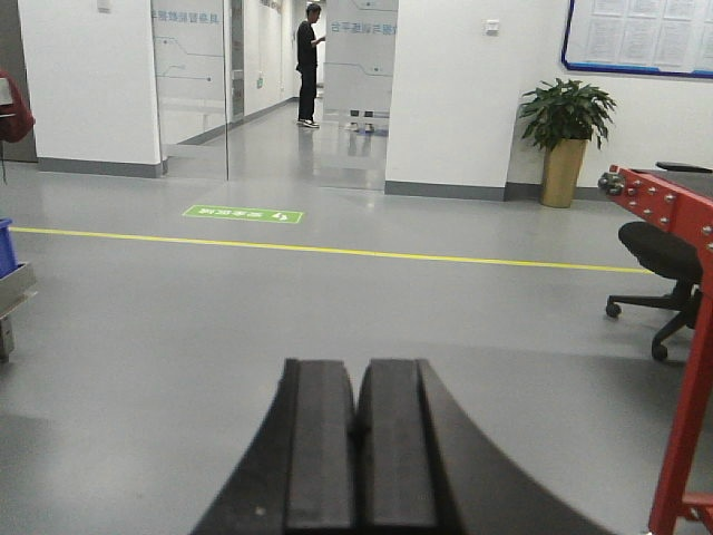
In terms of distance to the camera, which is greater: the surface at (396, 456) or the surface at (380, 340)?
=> The surface at (380, 340)
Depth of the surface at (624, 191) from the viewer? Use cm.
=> Approximately 146 centimetres
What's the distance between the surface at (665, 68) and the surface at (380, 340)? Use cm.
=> Approximately 342 centimetres
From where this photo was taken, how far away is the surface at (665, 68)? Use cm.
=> Approximately 408 centimetres
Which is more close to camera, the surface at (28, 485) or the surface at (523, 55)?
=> The surface at (28, 485)
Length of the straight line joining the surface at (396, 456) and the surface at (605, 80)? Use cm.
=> Approximately 462 centimetres
